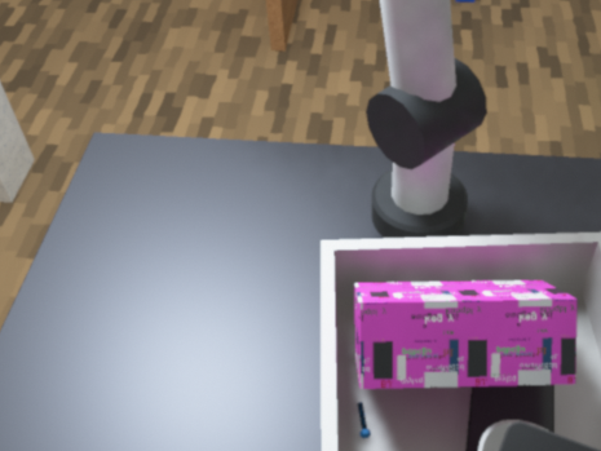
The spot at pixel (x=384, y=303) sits 561 millimeters from the camera.
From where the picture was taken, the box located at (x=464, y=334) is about 561 millimeters away.
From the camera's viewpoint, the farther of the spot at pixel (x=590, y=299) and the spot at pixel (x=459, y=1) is the spot at pixel (x=459, y=1).
